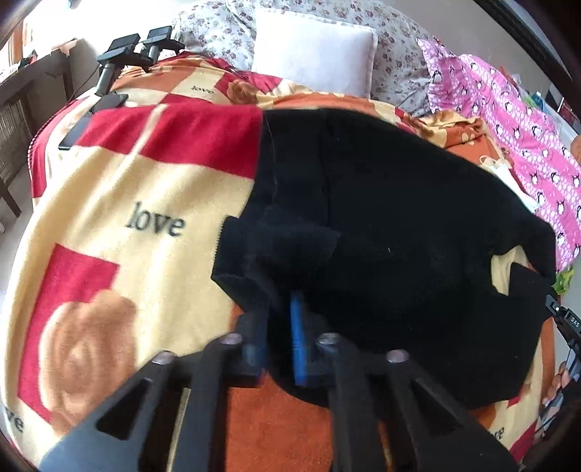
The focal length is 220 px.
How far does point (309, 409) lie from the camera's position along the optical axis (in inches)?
4.14

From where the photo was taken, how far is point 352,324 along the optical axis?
0.130 meters

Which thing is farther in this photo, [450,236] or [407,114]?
[407,114]

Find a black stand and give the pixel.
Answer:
[124, 55]

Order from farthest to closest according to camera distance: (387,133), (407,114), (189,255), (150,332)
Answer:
(407,114) → (387,133) → (189,255) → (150,332)

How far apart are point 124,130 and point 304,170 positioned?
0.186 m

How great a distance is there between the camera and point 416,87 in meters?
0.590

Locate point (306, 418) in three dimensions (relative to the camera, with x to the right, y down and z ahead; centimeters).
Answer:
(1.6, 10.8, 10.1)

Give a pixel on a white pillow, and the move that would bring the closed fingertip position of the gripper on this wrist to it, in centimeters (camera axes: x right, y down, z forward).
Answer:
(312,55), offset (9.6, -55.5, 34.6)

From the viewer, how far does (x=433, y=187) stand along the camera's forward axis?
17.1 cm

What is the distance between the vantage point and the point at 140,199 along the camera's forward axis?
16.2 centimetres

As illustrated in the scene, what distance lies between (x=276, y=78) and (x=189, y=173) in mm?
501

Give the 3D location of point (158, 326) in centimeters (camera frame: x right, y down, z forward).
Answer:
(-7.7, 5.7, 12.1)

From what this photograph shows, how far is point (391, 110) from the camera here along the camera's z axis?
0.475 metres

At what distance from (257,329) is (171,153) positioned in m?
0.166

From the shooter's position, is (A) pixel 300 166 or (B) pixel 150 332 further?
(A) pixel 300 166

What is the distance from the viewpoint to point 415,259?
150 millimetres

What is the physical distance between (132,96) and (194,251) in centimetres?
42.2

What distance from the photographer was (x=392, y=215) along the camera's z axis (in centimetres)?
16.4
